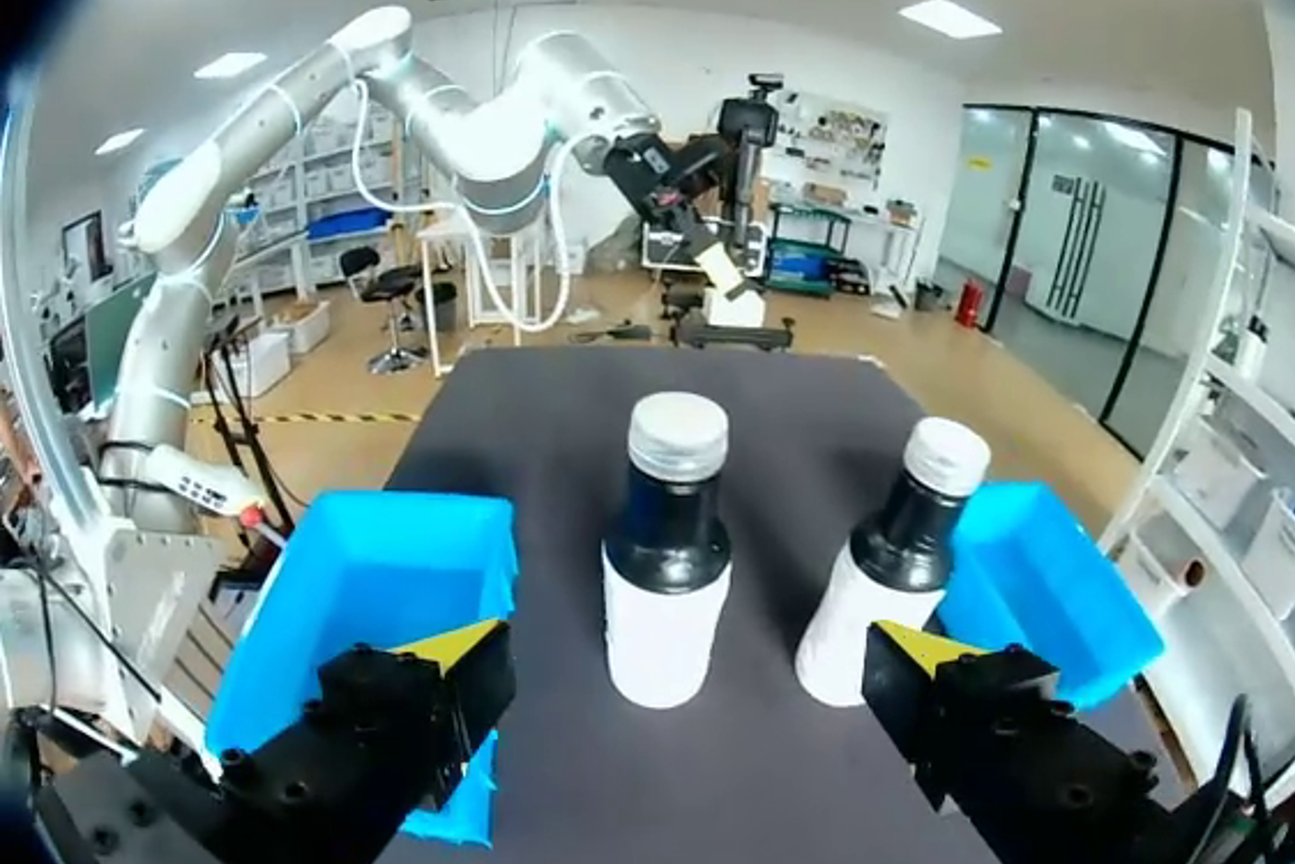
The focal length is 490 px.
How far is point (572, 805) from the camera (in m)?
0.219
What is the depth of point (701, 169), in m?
0.398
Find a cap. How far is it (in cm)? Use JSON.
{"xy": [678, 427], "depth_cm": 18.8}
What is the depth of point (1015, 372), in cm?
319.7
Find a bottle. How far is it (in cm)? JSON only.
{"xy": [892, 565], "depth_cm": 22.9}
